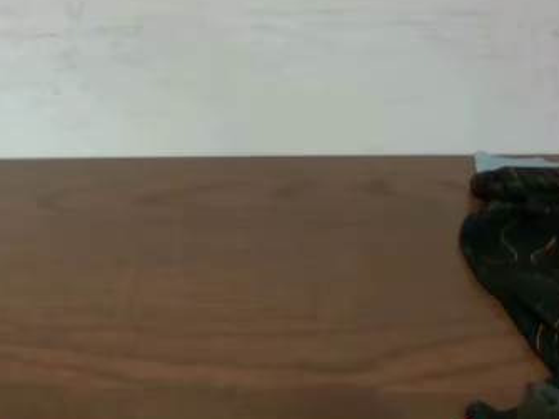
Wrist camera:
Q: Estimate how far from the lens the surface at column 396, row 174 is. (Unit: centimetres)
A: 56.8 centimetres
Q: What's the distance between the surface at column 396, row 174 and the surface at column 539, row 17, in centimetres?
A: 20.2 centimetres
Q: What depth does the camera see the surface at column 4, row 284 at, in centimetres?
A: 39.8 centimetres
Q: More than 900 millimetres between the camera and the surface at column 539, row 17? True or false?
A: False
